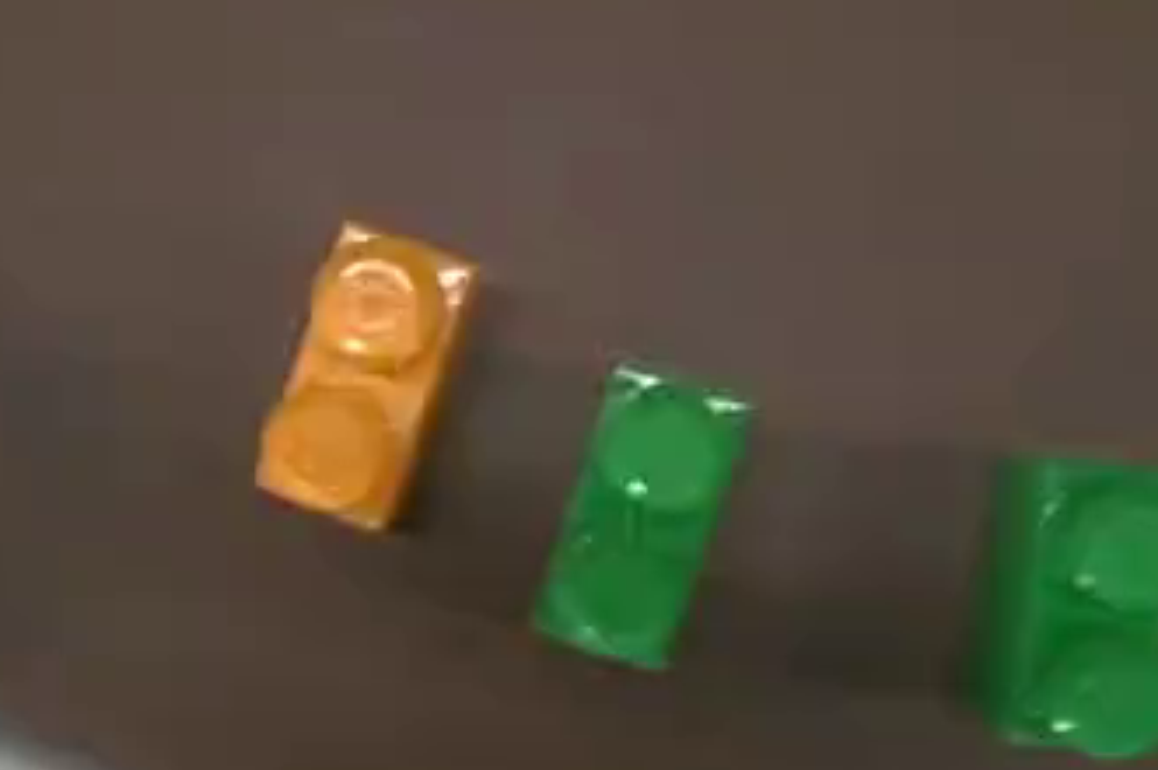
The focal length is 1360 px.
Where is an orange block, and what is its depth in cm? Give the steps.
Pixel: (362, 379)
Edges: (319, 512), (410, 240)
Span in pixels = √((410 - 319)² + (512 - 240)²) = 287 px
Actual span ≈ 5.9 cm
Depth = focal length × actual span / span in pixels = 1360 × 5.9 / 287 = 28.0 cm
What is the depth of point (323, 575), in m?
0.34
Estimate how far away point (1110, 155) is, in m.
0.31
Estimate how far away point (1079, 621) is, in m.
0.28
